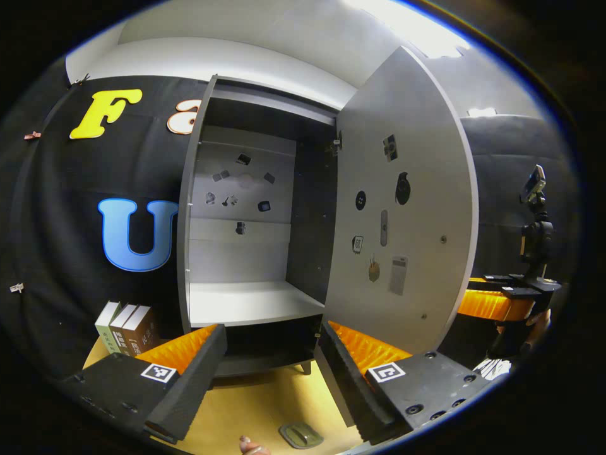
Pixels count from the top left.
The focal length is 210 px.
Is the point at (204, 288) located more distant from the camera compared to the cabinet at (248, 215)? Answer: no
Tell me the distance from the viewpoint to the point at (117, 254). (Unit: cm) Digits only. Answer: 49.6
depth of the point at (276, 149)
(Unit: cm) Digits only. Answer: 71.5
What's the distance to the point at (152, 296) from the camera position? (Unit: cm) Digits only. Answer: 56.8
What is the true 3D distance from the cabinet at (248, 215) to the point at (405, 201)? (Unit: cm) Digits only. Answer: 50.4
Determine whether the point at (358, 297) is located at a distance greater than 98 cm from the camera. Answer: no
